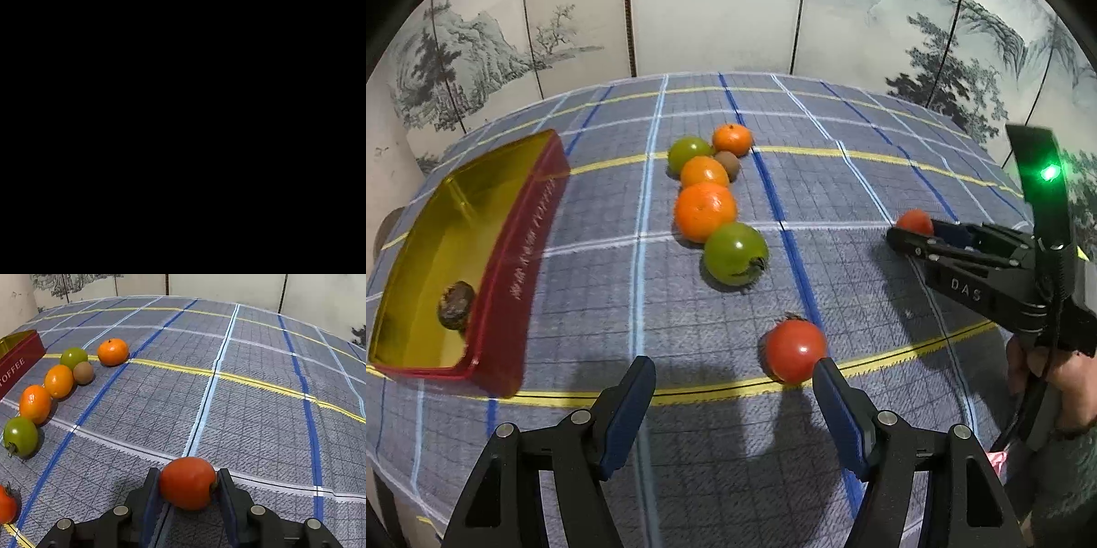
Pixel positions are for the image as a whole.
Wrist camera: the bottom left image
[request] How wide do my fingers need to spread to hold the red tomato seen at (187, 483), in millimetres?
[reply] 32
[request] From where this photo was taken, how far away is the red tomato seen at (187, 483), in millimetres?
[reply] 98
